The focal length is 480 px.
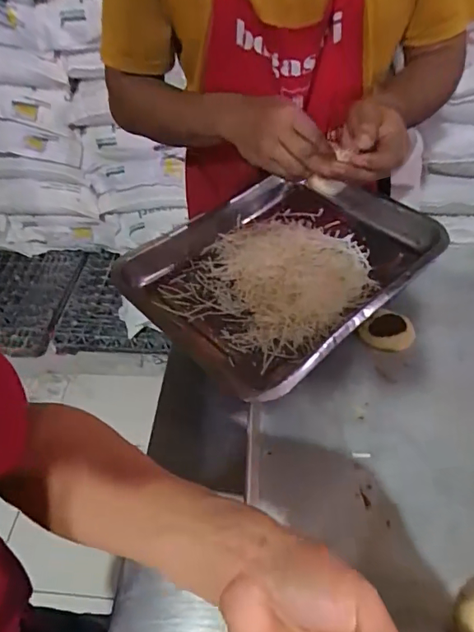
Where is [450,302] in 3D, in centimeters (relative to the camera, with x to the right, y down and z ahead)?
(25.1, -1.6, 56.2)

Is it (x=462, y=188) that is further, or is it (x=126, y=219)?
(x=126, y=219)

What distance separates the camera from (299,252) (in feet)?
1.92

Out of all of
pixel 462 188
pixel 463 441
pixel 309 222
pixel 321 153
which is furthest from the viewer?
pixel 462 188

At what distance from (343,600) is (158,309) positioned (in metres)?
0.38

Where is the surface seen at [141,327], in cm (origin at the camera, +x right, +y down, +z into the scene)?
(-32.2, 4.0, 160.3)

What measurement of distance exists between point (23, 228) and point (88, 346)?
627 millimetres

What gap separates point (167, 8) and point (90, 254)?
1.41 meters

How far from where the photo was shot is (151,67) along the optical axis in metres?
0.66

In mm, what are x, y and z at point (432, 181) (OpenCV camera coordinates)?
(587, -404, 1434)

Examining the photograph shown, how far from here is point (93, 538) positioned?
0.997 ft

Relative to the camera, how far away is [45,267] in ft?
6.35

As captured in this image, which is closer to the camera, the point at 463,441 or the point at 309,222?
the point at 463,441

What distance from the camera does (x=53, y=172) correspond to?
170.9 cm

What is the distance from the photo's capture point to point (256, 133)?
1.727ft

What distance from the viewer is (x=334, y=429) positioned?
18.85 inches

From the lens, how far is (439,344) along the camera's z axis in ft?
1.74

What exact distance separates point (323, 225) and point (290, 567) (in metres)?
0.47

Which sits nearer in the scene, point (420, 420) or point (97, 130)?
point (420, 420)

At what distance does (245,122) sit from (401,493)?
41.8 centimetres

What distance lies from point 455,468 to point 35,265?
1868mm

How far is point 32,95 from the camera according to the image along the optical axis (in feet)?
4.99

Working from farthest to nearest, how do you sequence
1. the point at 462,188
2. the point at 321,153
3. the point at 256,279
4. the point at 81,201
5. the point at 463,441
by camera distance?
1. the point at 81,201
2. the point at 462,188
3. the point at 256,279
4. the point at 321,153
5. the point at 463,441
